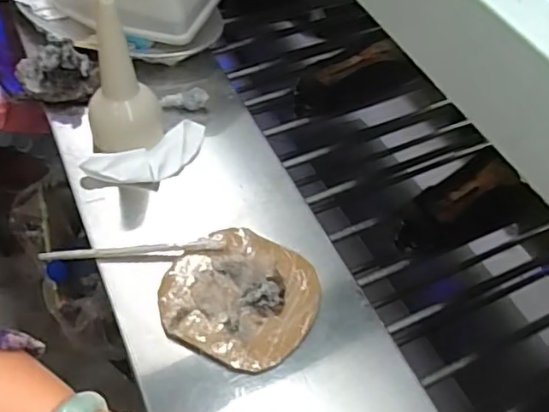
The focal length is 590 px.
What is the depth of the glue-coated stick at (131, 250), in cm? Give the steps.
Edges: (38, 257), (224, 243)
Actual span ≈ 20.0 cm
Apparent span = √((224 - 38)² + (257 - 243)²) = 187 px
Depth = focal length · actual span / apparent span = 590 · 20.0 / 187 = 63.1 cm
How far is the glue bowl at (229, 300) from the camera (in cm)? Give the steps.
Edges: (172, 264), (308, 332)
Actual span ≈ 15.8 cm
Apparent span = √((308 - 172)² + (332 - 264)²) = 152 px
Depth = focal length · actual span / apparent span = 590 · 15.8 / 152 = 61.3 cm
